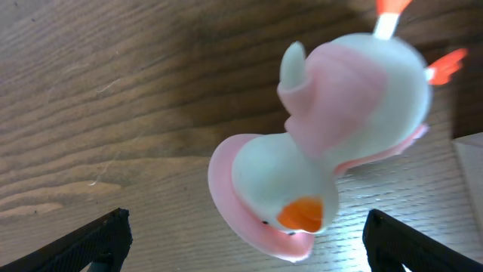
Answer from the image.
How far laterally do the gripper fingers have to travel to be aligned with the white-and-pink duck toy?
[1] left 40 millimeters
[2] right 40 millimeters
[2] right 40 millimeters

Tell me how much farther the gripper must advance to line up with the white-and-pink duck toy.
13 millimeters

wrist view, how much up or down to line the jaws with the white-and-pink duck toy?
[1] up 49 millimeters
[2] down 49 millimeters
[1] up 49 millimeters

